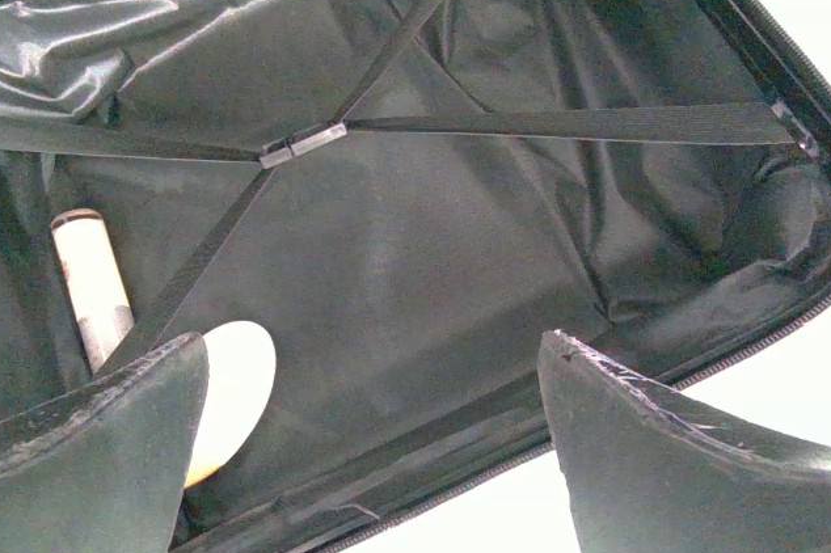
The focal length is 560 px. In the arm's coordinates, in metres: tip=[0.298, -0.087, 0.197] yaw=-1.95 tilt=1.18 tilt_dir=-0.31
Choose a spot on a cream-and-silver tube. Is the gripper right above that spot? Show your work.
Cream-and-silver tube: pixel (96, 288)
Going straight down, the gripper lands at: (431, 398)
Gap right in the image ≈ -0.203 m
Gap up in the image ≈ 0.068 m
Image right, in the arm's axes = (cos(yaw), sin(yaw)) = (cos(-1.95), sin(-1.95)) = (-0.370, -0.929)
Image up, in the arm's axes = (-sin(yaw), cos(yaw)) = (0.929, -0.370)
Move = gap right × image right + gap up × image up = -0.203 × (-0.370, -0.929) + 0.068 × (0.929, -0.370) = (0.138, 0.163) m
New position = tip + move = (0.298, -0.087) + (0.138, 0.163) = (0.436, 0.076) m
Distance to move = √(0.138² + 0.163²) = 0.214 m
Lined up (within 0.02 m)? 0.214 ≥ 0.02, so no
